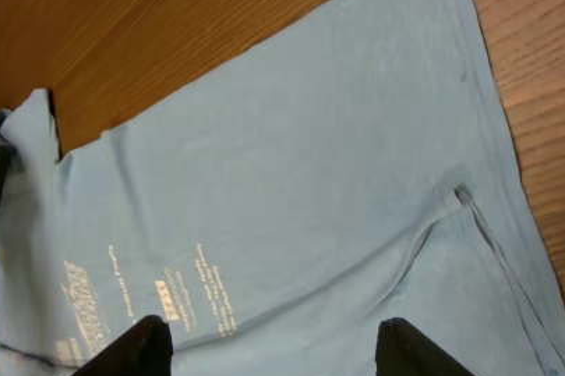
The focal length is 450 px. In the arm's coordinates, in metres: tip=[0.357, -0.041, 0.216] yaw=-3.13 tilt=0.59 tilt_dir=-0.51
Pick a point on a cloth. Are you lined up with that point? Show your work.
Cloth: pixel (293, 210)
Where the gripper would land: (451, 184)
Error right in the picture: about -0.113 m
Error up in the picture: about -0.031 m
Picture right, in the arm's axes = (cos(yaw), sin(yaw)) = (cos(-3.13), sin(-3.13)) = (-1.000, -0.012)
Picture up, in the arm's axes = (-sin(yaw), cos(yaw)) = (0.012, -1.000)
Move = error right * picture right + error up * picture up = -0.113 * (-1.000, -0.012) + (-0.031) * (0.012, -1.000) = (0.113, 0.032) m
New position = tip + move = (0.357, -0.041) + (0.113, 0.032) = (0.470, -0.009) m
Distance to move = sqrt(0.113^2 + 0.032^2) = 0.117 m
Lined up (within 0.02 m)? 0.117 >= 0.02, so no
